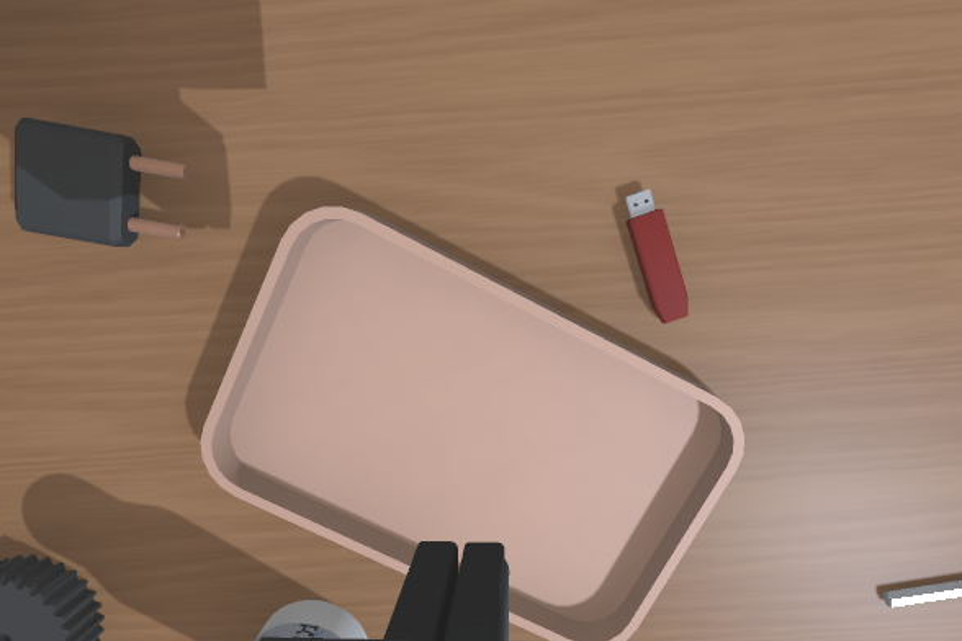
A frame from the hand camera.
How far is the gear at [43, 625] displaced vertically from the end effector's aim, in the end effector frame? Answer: 7.4 cm down
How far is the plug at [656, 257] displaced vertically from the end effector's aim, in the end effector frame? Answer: 5.3 cm up
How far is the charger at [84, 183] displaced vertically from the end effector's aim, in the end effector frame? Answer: 7.6 cm up
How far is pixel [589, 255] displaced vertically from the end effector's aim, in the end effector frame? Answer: 5.4 cm up
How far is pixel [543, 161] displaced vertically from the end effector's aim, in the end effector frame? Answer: 8.4 cm up
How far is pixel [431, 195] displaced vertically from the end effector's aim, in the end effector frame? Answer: 7.3 cm up
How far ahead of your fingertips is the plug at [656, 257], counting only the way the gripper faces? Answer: 11.9 cm
